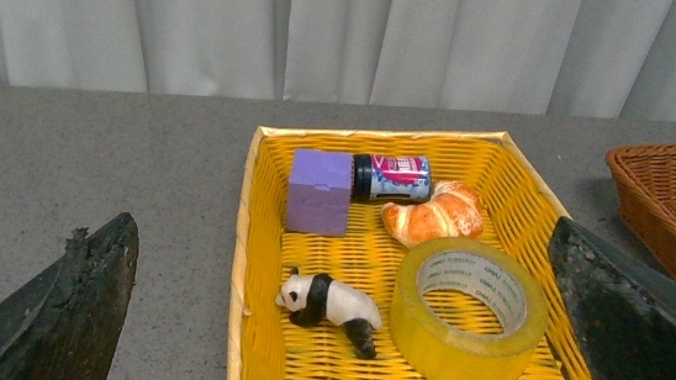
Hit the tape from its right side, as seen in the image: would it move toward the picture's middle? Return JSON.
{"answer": "yes"}
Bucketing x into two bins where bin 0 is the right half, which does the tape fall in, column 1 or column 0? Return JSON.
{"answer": "column 0"}
